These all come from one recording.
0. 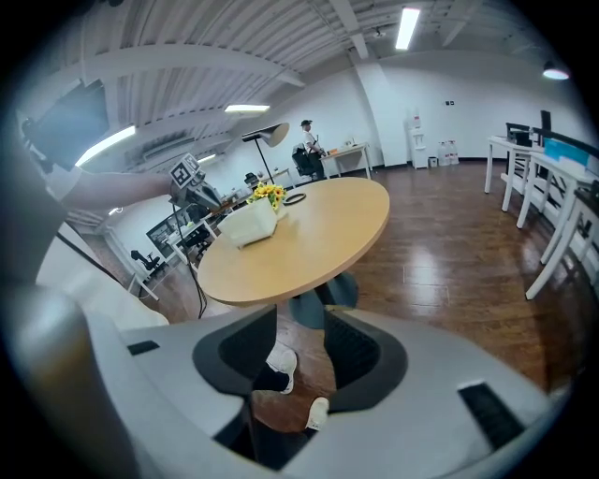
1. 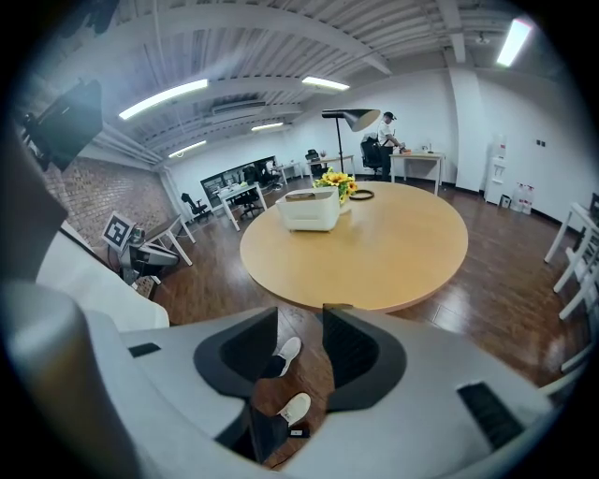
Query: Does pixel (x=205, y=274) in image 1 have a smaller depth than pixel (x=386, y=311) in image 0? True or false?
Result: false
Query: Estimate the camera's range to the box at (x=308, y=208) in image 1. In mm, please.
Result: 446
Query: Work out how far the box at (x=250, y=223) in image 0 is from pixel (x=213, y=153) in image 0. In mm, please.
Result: 6265
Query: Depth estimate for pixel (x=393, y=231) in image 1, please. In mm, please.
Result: 401
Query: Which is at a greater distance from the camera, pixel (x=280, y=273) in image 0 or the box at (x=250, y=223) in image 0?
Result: box at (x=250, y=223) in image 0
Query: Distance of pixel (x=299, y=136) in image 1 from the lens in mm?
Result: 4726
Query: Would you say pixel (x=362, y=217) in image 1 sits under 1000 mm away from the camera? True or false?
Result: true
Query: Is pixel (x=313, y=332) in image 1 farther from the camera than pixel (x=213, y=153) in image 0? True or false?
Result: false
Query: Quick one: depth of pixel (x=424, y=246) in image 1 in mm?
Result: 311
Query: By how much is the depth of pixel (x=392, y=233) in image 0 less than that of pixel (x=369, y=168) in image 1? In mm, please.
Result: 2183
